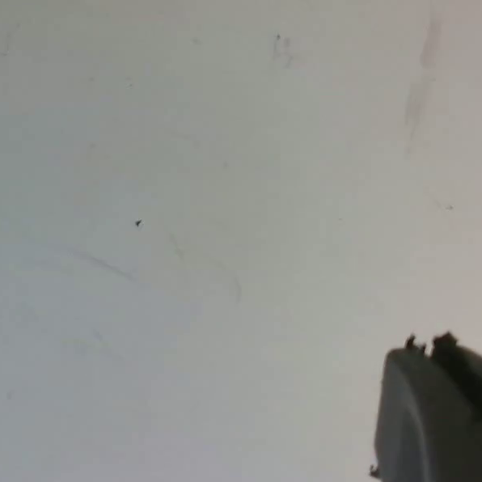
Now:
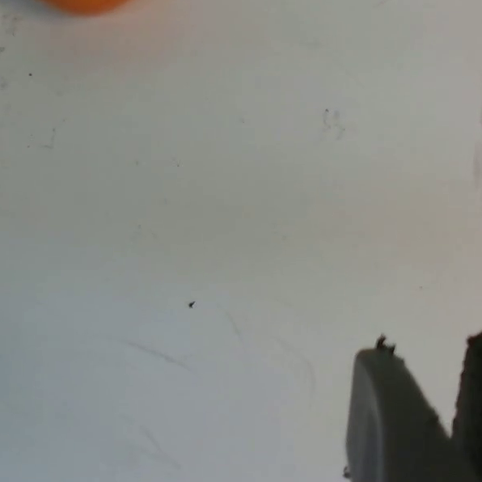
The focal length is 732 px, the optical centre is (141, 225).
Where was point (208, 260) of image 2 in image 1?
[152, 183]
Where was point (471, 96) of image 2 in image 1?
[415, 31]
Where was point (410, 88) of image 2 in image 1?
[360, 18]
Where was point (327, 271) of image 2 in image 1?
[259, 200]
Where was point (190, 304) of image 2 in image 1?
[136, 223]
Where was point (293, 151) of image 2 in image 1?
[241, 78]
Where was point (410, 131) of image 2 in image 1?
[353, 65]
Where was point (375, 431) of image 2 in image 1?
on the gripper
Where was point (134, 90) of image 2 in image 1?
out of view
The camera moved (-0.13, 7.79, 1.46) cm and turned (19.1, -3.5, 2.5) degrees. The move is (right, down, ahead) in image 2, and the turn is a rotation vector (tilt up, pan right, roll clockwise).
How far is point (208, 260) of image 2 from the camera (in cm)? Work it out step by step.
In image 1: (152, 183)
Lens distortion: small
Without the rotation = (152, 183) rotated by (-19.1, 3.5, -2.5) degrees = (202, 431)
Shift in y = 431 − 260 = 171 px
Pixels from centre = 431 − 225 = 206 px
Depth = (focal length × move down − pixels from centre × move ahead) ÷ shift = (732 × 7.79 − 206 × 1.46) ÷ 171 = (5702.28 − 300.76) ÷ 171 = 5401.52 ÷ 171 = 31.6 cm
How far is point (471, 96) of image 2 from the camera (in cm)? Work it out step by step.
In image 1: (415, 31)
Lens distortion: small
Without the rotation = (415, 31) rotated by (-19.1, 3.5, -2.5) degrees = (454, 265)
Shift in y = 265 − 96 = 169 px
Pixels from centre = 265 − 225 = 40 px
Depth = (focal length × move down − pixels from centre × move ahead) ÷ shift = (732 × 7.79 − 40 × 1.46) ÷ 169 = (5702.28 − 58.4) ÷ 169 = 5643.88 ÷ 169 = 33.4 cm
